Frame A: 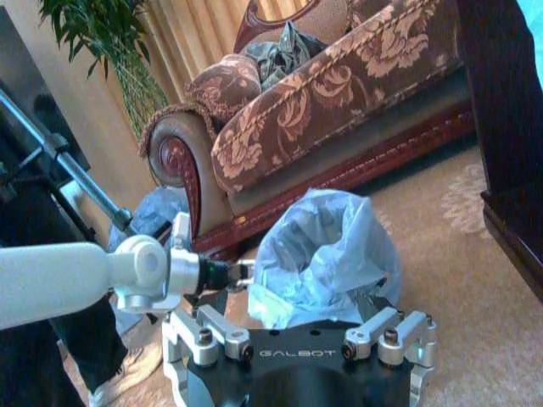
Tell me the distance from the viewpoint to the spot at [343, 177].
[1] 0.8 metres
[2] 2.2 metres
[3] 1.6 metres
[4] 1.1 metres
[4]
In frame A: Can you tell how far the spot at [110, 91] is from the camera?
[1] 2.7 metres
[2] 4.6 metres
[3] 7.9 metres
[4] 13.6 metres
[1]
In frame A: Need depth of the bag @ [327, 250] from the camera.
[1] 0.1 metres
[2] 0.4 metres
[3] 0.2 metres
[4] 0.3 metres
[2]
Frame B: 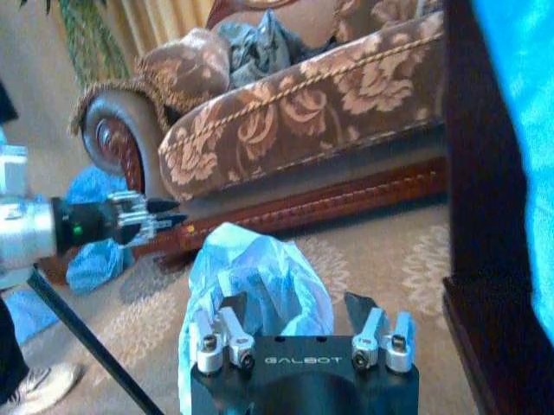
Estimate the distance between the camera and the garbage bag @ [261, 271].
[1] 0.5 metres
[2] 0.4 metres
[1]
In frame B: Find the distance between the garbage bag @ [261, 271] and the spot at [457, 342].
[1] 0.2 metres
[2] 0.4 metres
[2]
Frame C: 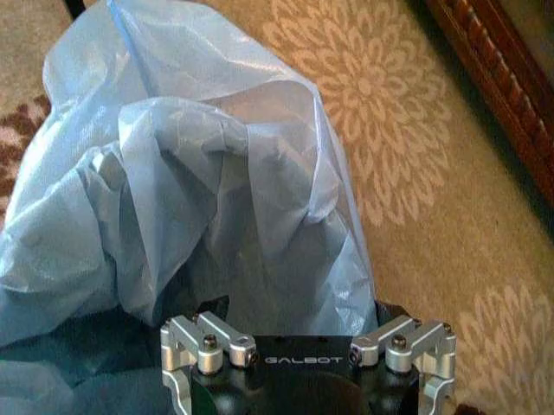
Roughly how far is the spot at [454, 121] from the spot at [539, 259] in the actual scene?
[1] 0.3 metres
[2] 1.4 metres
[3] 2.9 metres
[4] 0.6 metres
[1]
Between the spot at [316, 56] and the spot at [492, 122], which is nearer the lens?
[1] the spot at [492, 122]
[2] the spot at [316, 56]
[2]
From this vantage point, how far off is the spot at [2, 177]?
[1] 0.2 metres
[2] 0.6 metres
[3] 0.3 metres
[3]
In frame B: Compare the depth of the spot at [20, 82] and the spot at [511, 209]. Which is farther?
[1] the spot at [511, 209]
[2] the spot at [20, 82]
[2]
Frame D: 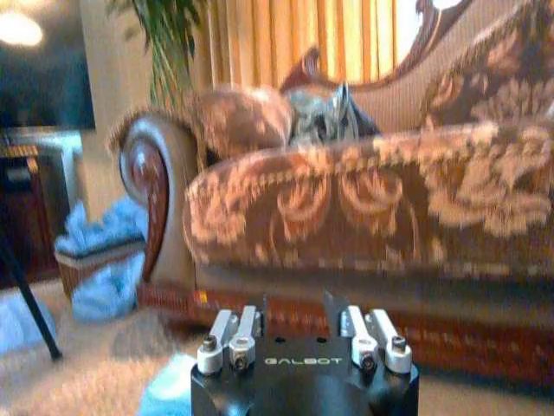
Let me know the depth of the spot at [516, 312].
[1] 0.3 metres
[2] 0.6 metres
[2]
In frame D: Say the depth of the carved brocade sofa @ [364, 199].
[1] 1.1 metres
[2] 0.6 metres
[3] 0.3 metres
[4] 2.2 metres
[2]
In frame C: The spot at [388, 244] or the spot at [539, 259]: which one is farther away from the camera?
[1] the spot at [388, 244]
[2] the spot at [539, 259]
[2]
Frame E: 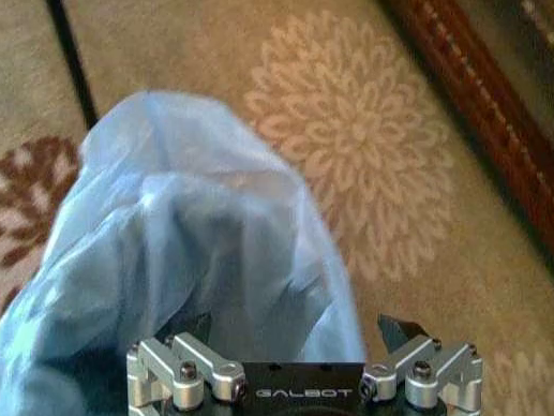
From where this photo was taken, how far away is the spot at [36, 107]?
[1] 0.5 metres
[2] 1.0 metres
[1]
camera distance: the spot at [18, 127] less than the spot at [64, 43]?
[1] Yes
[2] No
[2]
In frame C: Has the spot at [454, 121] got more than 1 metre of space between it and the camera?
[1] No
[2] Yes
[1]
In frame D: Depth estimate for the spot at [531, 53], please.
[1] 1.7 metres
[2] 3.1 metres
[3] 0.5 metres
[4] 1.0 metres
[4]
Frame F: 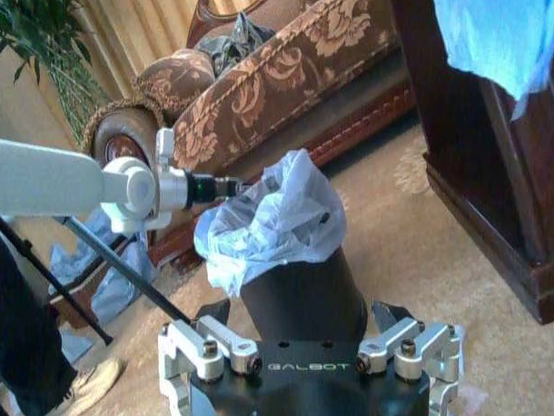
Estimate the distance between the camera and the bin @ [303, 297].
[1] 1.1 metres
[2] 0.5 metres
[2]
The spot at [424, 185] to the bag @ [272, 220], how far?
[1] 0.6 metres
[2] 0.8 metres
[1]
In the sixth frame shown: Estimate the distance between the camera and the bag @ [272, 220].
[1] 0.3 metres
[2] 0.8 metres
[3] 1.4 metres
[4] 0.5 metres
[4]
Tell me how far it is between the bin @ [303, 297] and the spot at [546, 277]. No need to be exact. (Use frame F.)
0.4 metres
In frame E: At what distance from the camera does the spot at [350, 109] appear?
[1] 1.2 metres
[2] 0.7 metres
[2]
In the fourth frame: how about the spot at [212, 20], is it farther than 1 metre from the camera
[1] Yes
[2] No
[1]
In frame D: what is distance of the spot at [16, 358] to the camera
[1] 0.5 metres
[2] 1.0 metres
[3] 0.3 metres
[2]
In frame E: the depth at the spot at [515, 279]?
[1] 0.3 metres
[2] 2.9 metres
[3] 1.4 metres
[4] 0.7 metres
[4]
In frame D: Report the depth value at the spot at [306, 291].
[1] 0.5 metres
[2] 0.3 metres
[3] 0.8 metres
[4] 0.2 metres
[3]
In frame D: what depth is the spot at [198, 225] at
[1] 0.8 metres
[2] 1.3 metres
[1]
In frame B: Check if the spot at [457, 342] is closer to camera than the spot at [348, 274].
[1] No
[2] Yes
[2]
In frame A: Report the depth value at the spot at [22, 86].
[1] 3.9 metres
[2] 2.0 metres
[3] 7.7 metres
[2]
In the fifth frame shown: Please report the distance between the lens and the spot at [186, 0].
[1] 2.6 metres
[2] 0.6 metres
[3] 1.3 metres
[2]
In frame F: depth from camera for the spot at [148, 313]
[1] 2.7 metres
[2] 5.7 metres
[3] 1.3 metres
[3]
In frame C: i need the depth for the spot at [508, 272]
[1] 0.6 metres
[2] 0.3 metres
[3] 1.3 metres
[1]
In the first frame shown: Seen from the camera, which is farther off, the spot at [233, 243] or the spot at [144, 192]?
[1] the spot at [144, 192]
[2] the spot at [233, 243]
[1]
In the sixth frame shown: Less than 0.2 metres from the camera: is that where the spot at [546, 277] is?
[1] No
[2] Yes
[1]
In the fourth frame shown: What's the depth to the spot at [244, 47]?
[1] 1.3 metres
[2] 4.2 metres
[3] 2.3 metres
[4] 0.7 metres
[3]
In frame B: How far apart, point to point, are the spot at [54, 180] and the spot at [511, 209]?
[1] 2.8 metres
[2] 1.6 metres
[1]
